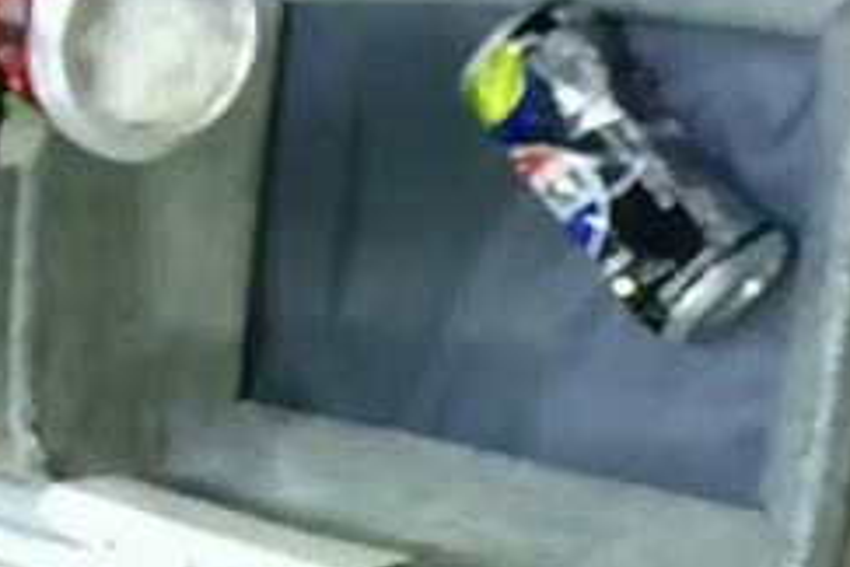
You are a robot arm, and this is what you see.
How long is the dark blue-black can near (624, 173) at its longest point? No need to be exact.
12 cm
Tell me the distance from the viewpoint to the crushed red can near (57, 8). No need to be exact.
22 cm
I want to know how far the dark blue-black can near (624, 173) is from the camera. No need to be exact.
39 cm
